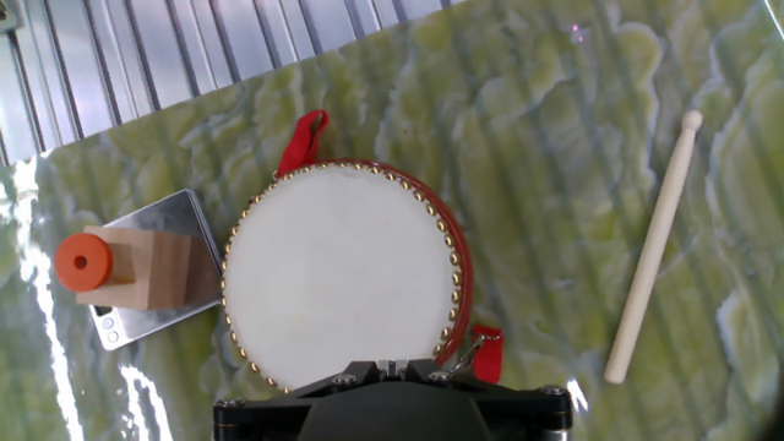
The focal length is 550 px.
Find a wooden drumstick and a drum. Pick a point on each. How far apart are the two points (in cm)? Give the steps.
Wooden drumstick: at (653, 245), depth ≈ 44.2 cm
Drum: at (337, 272), depth ≈ 36.8 cm
Offset in the image plane ≈ 24.4 cm
Depth offset = 44.2 - 36.8 = 7.4 cm
Total distance = √(offset in the image plane² + depth offset²) = √(24.4² + 7.4²) = 25.5 cm
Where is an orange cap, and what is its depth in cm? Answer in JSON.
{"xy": [83, 262], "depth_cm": 39.8}
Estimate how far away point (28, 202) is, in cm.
52.3
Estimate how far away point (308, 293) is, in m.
0.369
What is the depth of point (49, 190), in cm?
52.1
